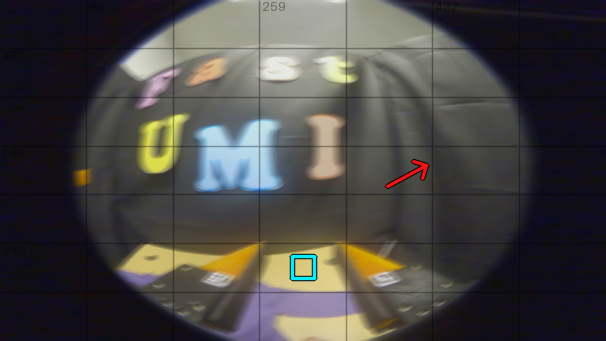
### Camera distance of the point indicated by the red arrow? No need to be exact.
52 centimetres

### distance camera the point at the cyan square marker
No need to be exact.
50 centimetres

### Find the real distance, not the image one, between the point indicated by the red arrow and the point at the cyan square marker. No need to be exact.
72 centimetres

